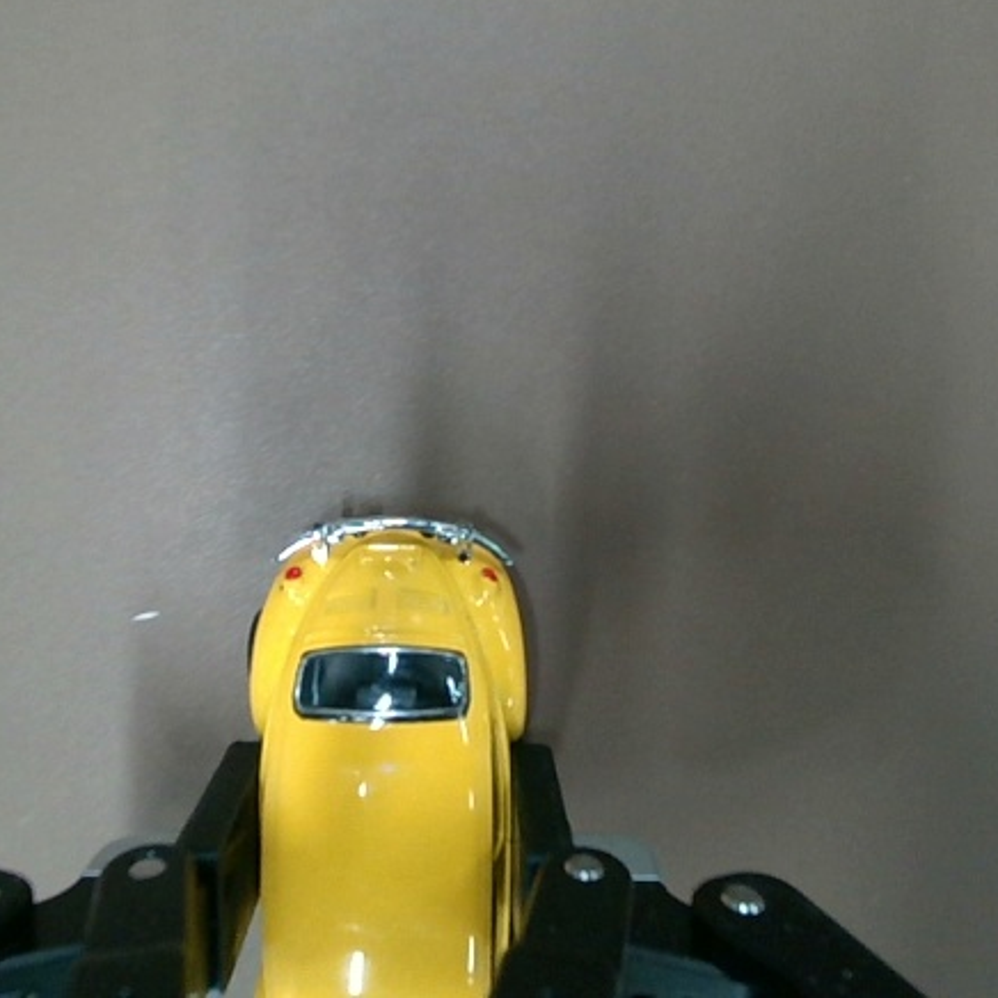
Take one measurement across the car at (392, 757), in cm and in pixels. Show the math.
Physical size ≈ 3.9 cm
Edge pixels: (262, 757), (509, 757)
Size in pixels = 509 - 262 = 247 px
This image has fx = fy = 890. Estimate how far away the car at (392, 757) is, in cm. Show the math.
Distance = focal length × physical size / size in pixels = 890 × 3.9 / 247 = 14.1 cm
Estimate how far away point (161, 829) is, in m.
0.16
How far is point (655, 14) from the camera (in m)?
0.16
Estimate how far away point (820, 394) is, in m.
0.16
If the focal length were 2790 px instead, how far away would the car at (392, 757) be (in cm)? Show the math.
Distance = focal length × physical size / size in pixels = 2790 × 3.9 / 247 = 44.1 cm
